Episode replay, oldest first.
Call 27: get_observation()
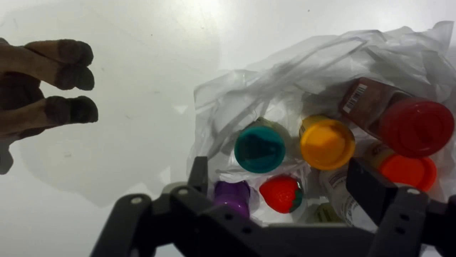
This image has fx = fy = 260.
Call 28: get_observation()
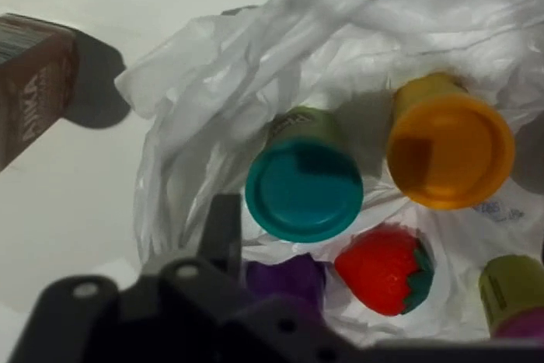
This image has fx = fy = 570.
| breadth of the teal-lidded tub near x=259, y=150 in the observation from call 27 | 5 cm |
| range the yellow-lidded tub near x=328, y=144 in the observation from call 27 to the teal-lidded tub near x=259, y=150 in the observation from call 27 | 7 cm |
